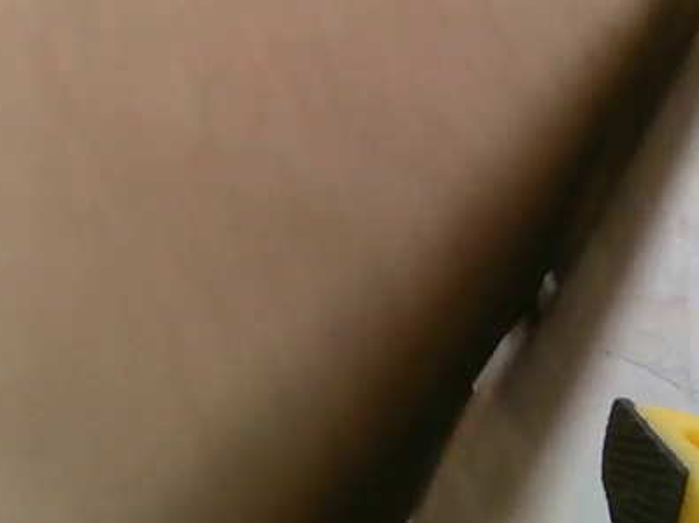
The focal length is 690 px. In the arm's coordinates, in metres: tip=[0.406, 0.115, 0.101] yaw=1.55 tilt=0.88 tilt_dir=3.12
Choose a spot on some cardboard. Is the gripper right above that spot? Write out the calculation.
Cardboard: at (239, 55)
Spot straight below the gripper: (409, 466)
Offset right in the picture ≈ -0.049 m
Offset up in the picture ≈ 0.111 m
Picture right, in the arm's axes = (cos(yaw), sin(yaw)) = (cos(1.55), sin(1.55)) = (0.021, 1.000)
Picture up, in the arm's axes = (-sin(yaw), cos(yaw)) = (-1.000, 0.021)
Move = offset right × picture right + offset up × picture up = -0.049 × (0.021, 1.000) + 0.111 × (-1.000, 0.021) = (-0.112, -0.047) m
Goal = tip + move = (0.406, 0.115) + (-0.112, -0.047) = (0.294, 0.068) m
Length of the move = √((-0.112)² + (-0.047)²) = 0.121 m
Lined up (within 0.02 m)? 0.121 ≥ 0.02, so no
